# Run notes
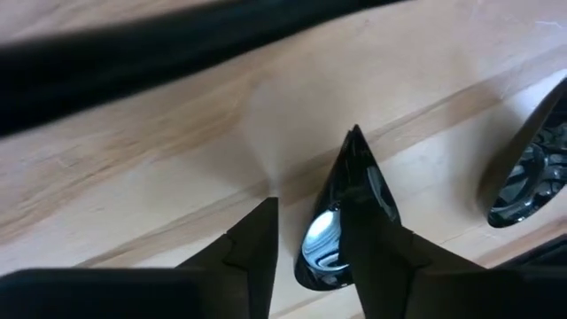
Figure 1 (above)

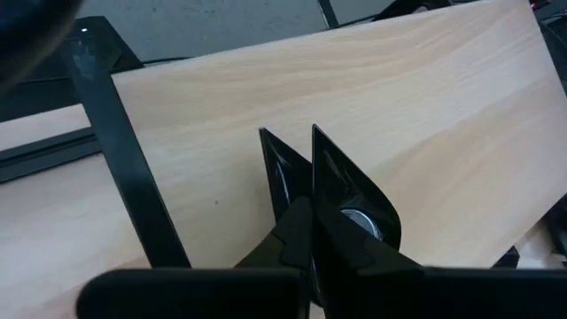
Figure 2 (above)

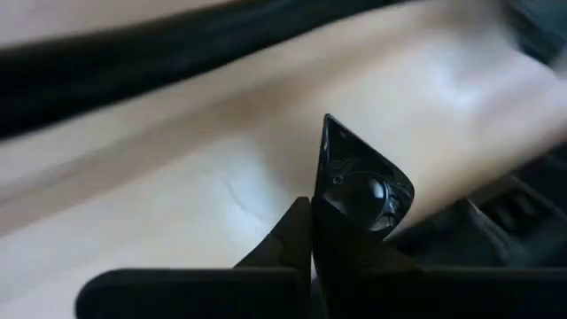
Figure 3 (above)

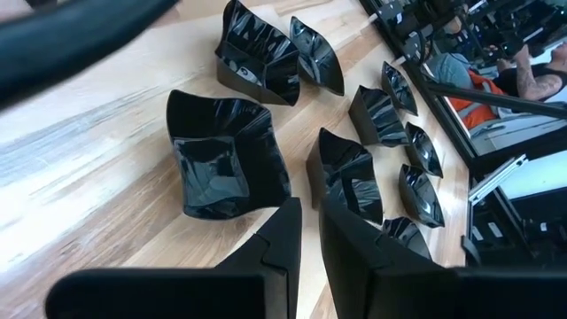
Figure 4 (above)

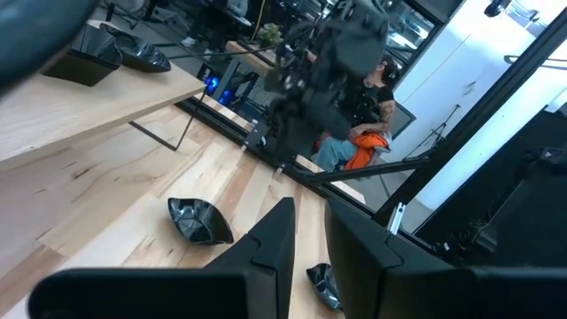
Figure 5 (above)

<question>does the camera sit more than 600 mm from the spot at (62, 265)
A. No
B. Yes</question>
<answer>A</answer>
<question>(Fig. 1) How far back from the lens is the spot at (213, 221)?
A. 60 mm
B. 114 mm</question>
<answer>B</answer>
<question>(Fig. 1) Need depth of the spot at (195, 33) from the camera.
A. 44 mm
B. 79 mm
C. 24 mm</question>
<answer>B</answer>
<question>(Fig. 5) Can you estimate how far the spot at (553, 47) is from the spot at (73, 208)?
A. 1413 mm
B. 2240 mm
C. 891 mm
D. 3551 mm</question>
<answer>C</answer>
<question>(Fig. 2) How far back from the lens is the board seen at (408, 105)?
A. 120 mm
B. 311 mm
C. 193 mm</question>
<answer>C</answer>
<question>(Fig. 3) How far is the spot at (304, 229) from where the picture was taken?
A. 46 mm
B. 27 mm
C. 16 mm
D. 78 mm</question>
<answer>D</answer>
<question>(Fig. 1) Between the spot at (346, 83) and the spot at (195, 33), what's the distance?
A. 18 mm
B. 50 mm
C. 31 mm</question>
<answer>B</answer>
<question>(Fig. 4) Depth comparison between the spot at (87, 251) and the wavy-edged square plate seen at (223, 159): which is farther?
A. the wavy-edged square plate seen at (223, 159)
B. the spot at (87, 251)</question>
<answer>A</answer>
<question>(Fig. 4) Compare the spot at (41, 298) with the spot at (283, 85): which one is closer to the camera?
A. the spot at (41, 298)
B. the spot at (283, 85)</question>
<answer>A</answer>
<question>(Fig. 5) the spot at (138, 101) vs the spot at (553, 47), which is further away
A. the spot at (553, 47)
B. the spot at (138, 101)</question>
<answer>A</answer>
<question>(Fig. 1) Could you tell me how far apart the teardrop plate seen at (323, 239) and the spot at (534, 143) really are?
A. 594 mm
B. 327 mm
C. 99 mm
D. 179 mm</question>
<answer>C</answer>
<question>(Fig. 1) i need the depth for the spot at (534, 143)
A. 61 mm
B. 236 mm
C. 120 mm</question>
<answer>C</answer>
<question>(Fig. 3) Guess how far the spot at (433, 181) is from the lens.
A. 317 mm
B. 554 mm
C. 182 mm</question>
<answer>C</answer>
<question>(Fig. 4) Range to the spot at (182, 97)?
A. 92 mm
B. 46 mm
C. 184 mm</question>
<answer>C</answer>
